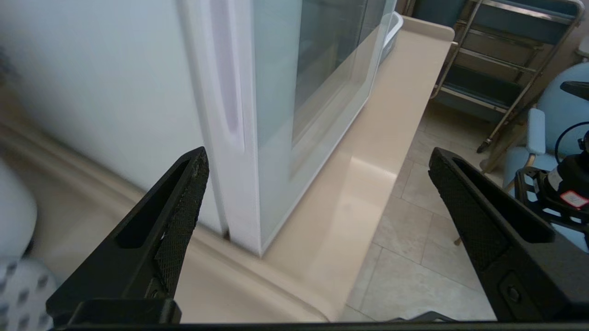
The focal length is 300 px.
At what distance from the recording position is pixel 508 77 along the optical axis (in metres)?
1.75

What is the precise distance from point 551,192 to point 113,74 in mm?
739

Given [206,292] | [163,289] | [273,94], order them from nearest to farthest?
[163,289]
[273,94]
[206,292]

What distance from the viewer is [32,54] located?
0.27m

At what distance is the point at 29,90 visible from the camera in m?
0.33

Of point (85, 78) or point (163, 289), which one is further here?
point (85, 78)

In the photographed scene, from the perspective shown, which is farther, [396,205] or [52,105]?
[396,205]

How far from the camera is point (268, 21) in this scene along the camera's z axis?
0.17 m

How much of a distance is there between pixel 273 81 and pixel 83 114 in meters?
0.23

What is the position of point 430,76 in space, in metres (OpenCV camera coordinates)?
(0.316, -0.213, 0.690)

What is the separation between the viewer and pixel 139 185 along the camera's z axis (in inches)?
14.27

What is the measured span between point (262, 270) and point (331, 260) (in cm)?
8.7

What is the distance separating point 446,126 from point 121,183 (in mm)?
2064

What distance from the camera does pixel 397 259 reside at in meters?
1.33

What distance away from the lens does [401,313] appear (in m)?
1.18

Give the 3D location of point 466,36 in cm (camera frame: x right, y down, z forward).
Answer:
(95.9, -73.5, 165.3)

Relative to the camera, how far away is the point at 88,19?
20.0cm
